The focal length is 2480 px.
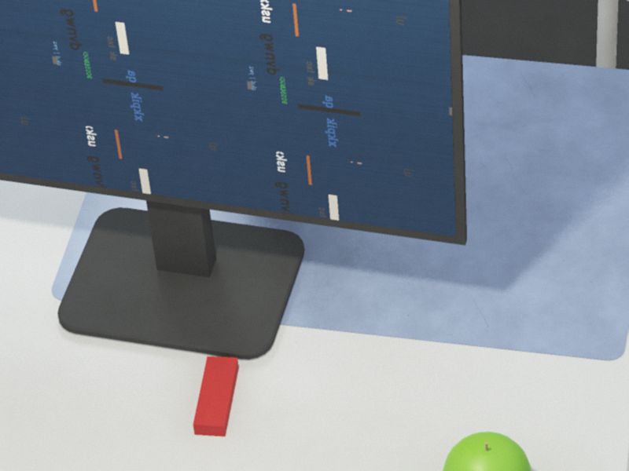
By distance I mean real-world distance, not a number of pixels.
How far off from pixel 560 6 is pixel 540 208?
1627mm

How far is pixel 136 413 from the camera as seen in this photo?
2.363 metres

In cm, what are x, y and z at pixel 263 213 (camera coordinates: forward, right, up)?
(235.9, -4.8, 2.1)

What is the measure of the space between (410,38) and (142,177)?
1.143 feet

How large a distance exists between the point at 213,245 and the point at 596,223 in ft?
1.268

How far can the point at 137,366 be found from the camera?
7.886 ft

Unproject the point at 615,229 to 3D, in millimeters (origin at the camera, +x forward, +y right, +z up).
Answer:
(2488, 302, 6)

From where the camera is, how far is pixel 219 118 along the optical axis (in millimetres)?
2279

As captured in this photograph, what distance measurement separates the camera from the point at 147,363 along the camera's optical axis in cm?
240.6

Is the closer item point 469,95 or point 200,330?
point 200,330

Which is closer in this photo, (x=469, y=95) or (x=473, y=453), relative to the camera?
(x=473, y=453)

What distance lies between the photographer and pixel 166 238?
2436 mm

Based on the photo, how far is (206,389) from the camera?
2357mm

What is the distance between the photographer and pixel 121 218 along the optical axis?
2.528m

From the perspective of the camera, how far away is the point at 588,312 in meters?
2.415

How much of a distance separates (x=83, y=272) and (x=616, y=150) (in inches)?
22.22

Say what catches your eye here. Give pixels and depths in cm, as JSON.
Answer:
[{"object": "block", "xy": [215, 396], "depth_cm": 235.0}]
